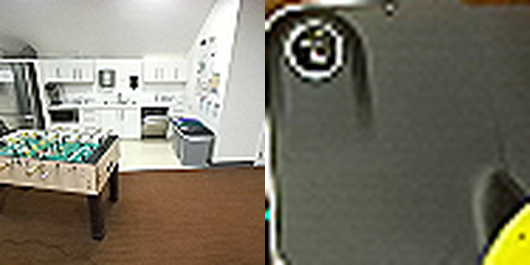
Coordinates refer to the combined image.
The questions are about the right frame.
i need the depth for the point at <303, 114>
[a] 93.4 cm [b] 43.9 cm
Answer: [b]
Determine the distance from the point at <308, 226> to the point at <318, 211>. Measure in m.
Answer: 0.017 m
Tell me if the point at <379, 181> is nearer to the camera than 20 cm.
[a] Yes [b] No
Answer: [b]
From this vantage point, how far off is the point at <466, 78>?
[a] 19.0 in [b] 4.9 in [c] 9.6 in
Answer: [a]
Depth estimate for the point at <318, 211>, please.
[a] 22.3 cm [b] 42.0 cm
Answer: [b]
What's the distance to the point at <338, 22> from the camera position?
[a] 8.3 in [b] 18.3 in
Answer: [b]
